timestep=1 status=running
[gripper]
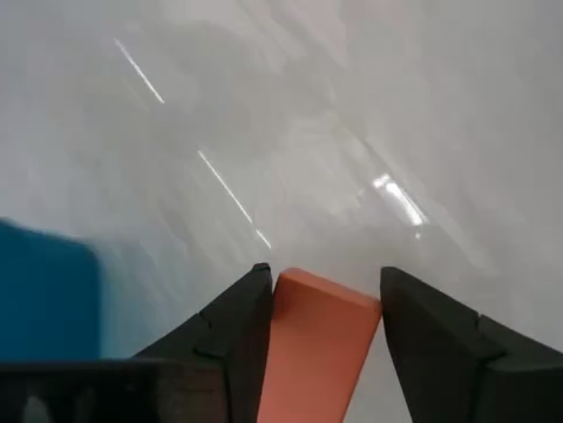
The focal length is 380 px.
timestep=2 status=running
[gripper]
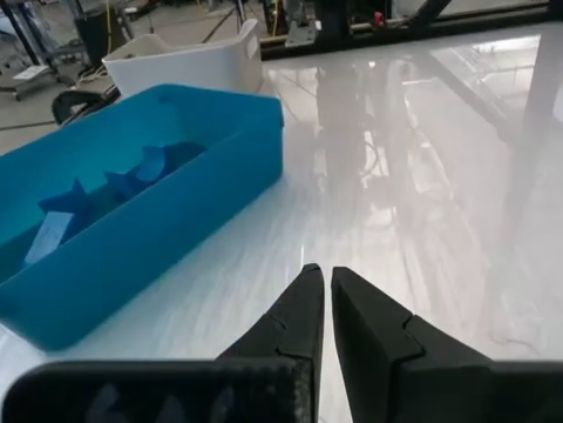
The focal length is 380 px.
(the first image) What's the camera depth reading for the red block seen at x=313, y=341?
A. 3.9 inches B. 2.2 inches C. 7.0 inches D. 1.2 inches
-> A
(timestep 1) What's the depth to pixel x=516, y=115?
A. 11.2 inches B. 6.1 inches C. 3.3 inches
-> B
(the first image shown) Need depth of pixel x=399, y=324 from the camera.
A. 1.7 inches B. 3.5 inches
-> B
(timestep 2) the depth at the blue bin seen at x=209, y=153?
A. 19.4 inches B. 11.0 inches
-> B
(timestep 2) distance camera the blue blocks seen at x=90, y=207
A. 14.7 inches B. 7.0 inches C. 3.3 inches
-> A
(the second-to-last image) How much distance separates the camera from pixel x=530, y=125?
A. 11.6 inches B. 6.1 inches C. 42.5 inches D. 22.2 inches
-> B
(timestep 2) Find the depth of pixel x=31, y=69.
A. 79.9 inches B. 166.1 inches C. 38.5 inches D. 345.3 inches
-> B
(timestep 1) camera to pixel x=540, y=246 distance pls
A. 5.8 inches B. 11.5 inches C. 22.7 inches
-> A
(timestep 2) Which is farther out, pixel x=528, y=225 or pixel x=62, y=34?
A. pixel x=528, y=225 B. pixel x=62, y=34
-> B
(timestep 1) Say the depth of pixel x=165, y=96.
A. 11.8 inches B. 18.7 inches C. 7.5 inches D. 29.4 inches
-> C
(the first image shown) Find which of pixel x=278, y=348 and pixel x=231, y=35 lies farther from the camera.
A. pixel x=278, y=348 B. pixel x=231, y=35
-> B
